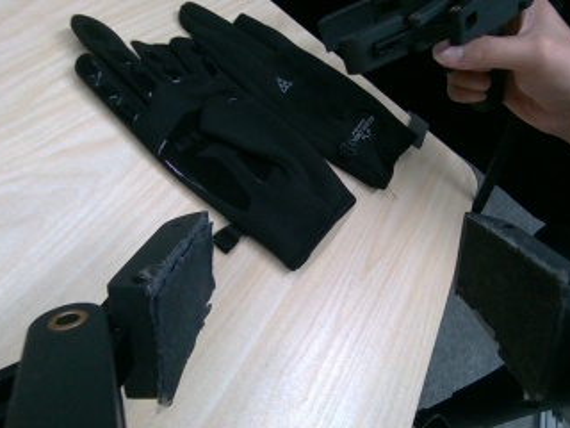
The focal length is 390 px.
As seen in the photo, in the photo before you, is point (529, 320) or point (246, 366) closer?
point (529, 320)

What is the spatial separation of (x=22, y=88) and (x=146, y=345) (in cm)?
23.2

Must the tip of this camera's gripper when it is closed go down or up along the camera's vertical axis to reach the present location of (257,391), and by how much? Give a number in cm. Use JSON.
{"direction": "down", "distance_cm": 8.4}

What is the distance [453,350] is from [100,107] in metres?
1.106

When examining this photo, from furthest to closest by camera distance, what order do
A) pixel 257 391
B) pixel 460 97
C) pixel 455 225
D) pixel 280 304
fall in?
pixel 455 225, pixel 460 97, pixel 280 304, pixel 257 391

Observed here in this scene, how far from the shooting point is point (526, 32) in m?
0.243

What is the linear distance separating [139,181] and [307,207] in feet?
0.341

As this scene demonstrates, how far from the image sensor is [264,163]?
264 mm

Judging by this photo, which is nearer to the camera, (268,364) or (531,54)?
(268,364)

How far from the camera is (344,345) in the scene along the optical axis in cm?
23.1

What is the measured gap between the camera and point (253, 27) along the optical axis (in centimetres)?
32.9

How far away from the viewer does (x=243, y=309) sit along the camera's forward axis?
21.8 centimetres

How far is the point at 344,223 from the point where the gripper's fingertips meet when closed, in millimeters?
169

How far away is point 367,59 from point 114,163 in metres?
0.164

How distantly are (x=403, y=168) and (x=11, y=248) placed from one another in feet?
0.938

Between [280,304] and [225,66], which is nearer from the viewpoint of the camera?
[280,304]

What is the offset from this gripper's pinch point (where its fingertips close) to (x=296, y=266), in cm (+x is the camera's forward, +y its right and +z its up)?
(12.5, -0.7, -2.5)

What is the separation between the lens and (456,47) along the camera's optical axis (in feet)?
0.774

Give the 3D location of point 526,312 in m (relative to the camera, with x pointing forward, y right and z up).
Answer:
(0.075, 0.049, -0.020)

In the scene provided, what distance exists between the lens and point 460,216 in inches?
13.36

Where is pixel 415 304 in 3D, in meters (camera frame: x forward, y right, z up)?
(0.269, 0.093, -0.064)

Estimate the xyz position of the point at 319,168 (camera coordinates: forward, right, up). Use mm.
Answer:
(273, 25, 32)

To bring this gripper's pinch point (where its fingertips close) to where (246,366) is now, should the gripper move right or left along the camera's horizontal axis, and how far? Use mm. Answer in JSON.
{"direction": "left", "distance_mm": 34}

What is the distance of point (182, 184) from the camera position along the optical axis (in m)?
0.242

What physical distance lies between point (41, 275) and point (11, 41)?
155 millimetres

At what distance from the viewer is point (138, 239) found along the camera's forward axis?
0.214m

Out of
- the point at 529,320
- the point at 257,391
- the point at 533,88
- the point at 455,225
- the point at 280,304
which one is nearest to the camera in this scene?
the point at 529,320
